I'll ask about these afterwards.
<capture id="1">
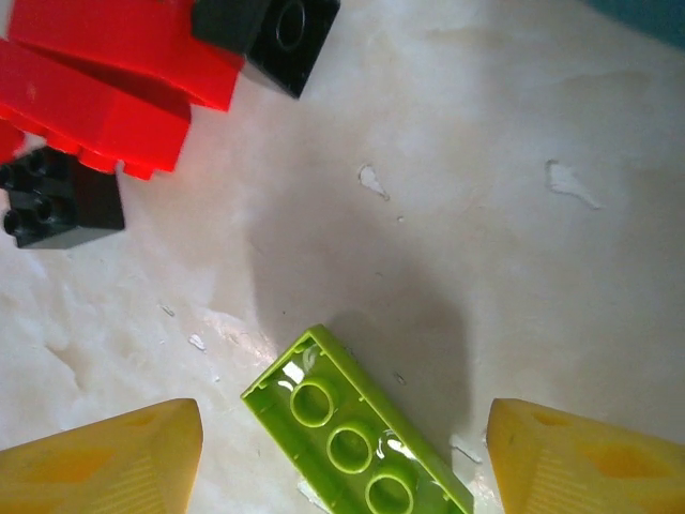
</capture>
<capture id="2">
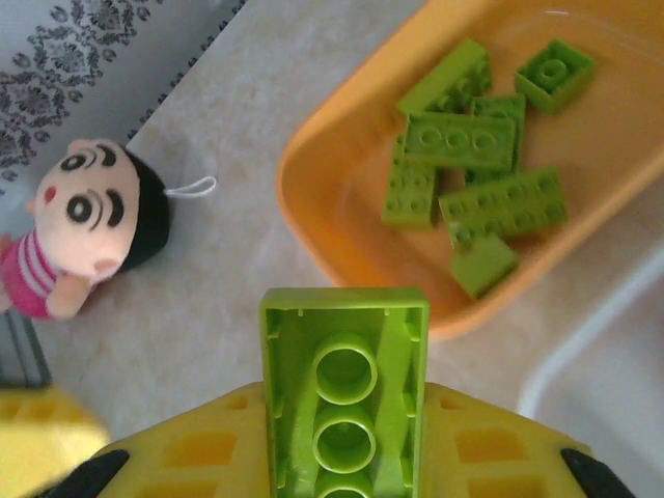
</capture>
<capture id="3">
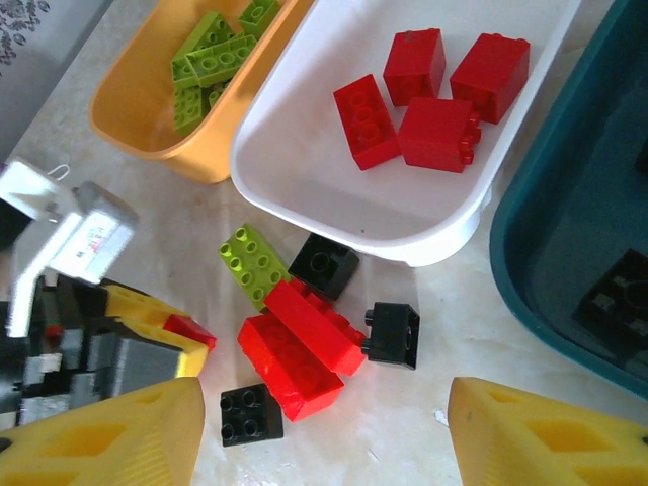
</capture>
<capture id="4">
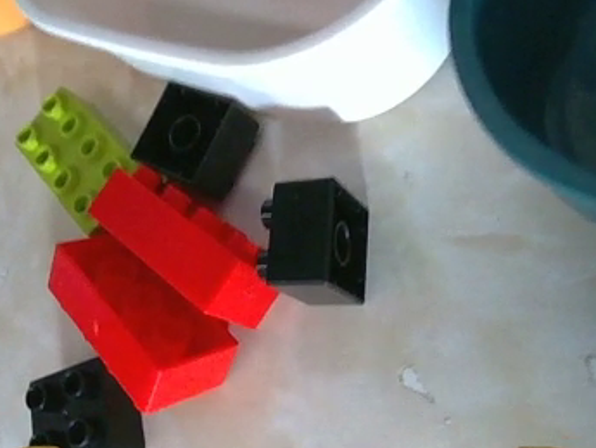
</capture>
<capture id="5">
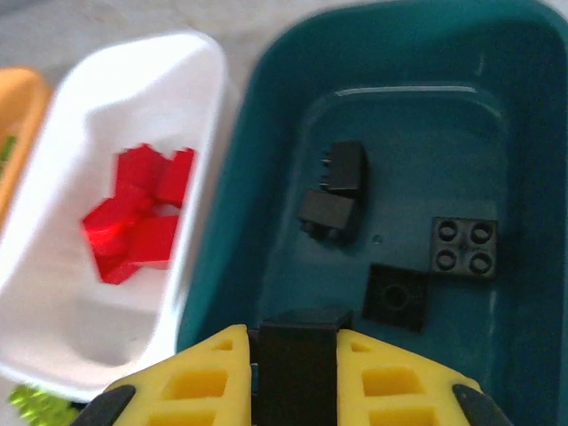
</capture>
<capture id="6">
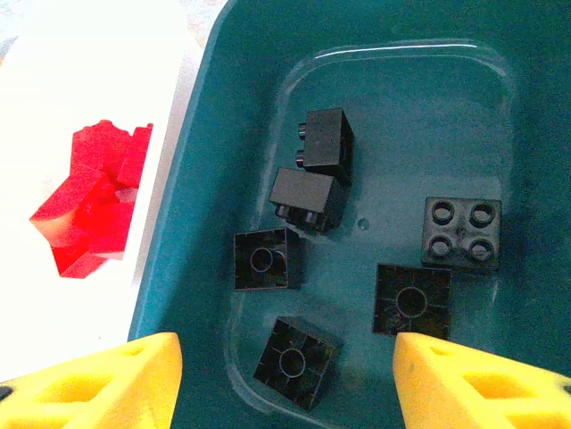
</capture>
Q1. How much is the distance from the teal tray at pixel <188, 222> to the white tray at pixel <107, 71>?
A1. 19.5 cm.

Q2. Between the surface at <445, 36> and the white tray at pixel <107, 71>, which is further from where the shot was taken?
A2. The white tray at pixel <107, 71>.

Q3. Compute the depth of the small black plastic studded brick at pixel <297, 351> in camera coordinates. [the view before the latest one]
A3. 7.2 cm.

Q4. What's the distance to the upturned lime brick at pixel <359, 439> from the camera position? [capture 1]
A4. 12.1 cm.

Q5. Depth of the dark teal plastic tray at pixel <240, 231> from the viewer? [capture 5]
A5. 21.1 cm.

